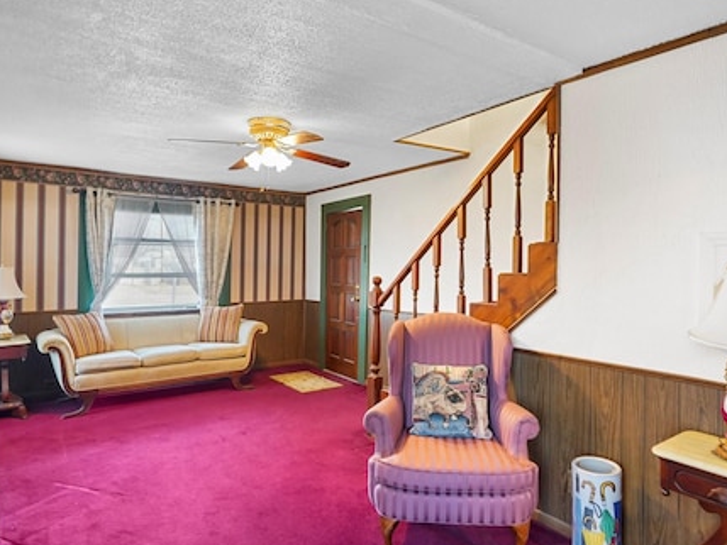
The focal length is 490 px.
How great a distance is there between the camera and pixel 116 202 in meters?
5.51

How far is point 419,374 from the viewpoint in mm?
2755

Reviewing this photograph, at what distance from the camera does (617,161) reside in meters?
2.36

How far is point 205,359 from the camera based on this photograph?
532 centimetres

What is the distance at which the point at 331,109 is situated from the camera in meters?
3.17

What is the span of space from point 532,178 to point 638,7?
192 centimetres

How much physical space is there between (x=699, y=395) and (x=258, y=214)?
5.38 meters

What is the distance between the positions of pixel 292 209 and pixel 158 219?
1.71 metres

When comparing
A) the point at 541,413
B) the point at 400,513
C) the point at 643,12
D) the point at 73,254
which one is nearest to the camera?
the point at 643,12

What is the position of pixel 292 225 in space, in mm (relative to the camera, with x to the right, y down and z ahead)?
(-955, -645, 6783)

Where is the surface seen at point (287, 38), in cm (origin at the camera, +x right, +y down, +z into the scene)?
(-34, -105, 219)

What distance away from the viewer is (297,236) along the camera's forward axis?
6.83m

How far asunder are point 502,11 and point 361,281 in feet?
13.1

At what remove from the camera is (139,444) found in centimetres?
391

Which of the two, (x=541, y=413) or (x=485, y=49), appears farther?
(x=541, y=413)

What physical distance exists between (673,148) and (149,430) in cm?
421

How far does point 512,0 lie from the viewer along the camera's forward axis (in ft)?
6.09

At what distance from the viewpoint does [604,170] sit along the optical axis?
242cm

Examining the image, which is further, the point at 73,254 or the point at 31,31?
the point at 73,254

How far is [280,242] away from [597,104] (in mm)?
4838

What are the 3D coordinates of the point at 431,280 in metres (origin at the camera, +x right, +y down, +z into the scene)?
(0.66, 0.07, 4.72)

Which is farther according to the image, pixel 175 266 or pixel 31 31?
pixel 175 266

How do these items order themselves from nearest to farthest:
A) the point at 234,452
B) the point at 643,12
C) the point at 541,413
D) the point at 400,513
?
the point at 643,12 → the point at 400,513 → the point at 541,413 → the point at 234,452
